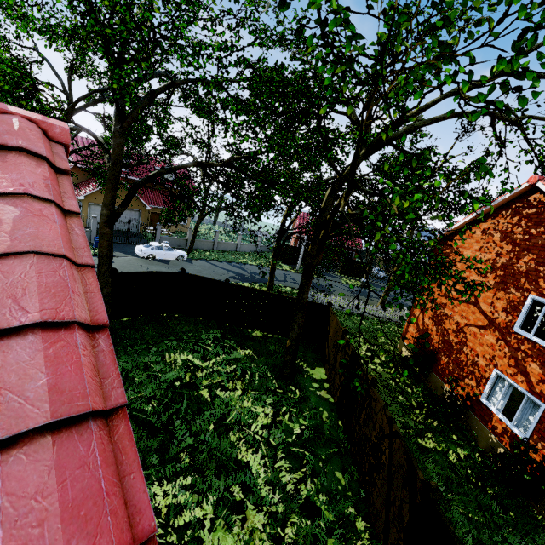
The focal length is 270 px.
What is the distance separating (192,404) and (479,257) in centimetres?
1341

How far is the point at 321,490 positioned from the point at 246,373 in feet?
16.6

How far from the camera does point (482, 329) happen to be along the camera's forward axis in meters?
11.2

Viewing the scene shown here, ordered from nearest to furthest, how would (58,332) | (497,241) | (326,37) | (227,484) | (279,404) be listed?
1. (58,332)
2. (326,37)
3. (227,484)
4. (279,404)
5. (497,241)

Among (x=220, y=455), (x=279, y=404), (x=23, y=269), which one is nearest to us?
(x=23, y=269)

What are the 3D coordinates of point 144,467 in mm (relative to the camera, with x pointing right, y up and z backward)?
(-3235, -4933, -6879)

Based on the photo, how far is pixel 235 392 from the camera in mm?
9695

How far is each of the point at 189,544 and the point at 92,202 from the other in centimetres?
3070

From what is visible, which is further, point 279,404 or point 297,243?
point 297,243

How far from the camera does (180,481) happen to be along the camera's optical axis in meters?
6.74

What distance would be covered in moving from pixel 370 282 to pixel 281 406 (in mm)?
30665

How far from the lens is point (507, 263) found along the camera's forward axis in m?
10.8

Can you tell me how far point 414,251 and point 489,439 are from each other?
24.9ft

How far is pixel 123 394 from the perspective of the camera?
125cm

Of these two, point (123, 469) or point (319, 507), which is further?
point (319, 507)

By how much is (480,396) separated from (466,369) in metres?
1.21

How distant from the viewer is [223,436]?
313 inches

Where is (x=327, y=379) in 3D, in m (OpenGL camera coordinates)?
(2.44, -4.75, -12.11)

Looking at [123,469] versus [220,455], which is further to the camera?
[220,455]

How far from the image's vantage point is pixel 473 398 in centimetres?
1094

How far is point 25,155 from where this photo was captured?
6.08 ft

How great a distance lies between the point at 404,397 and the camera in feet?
39.6

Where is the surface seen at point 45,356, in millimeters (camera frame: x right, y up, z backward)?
(-925, -342, -1110)
